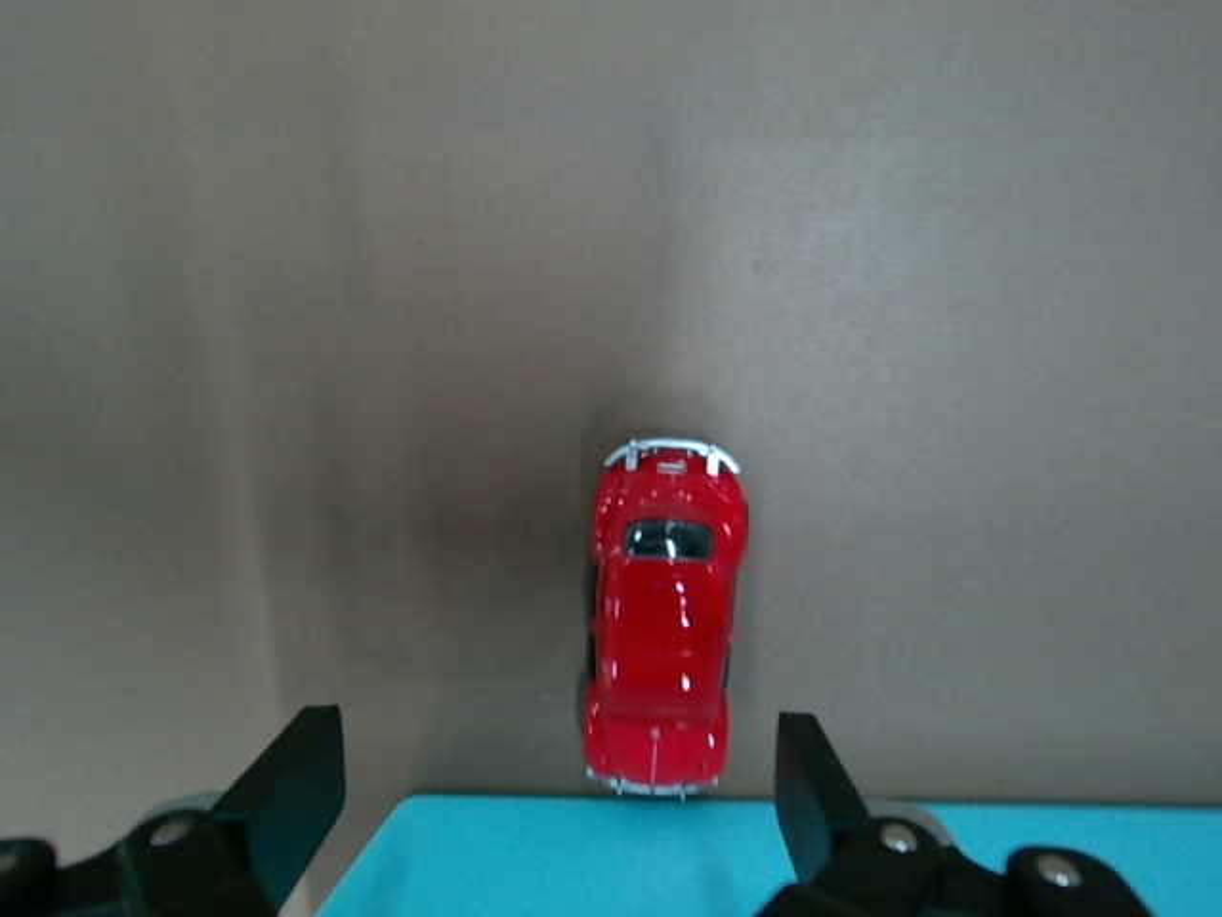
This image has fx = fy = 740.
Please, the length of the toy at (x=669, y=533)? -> 10.8 centimetres
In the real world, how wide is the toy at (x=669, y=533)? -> 4.0 centimetres
